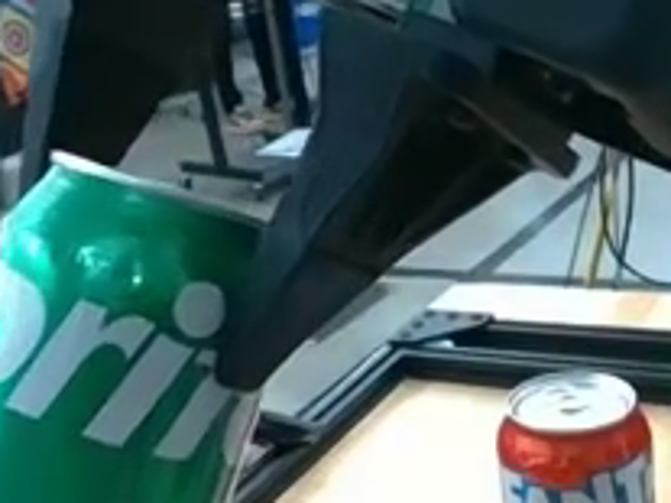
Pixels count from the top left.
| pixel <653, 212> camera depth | 3.51 metres |
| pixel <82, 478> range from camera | 0.20 metres |
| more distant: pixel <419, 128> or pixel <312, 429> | pixel <312, 429> |
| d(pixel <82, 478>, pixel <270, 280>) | 0.05 metres |
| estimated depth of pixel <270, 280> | 0.20 metres |
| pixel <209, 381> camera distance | 0.21 metres |
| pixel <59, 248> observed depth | 0.20 metres |
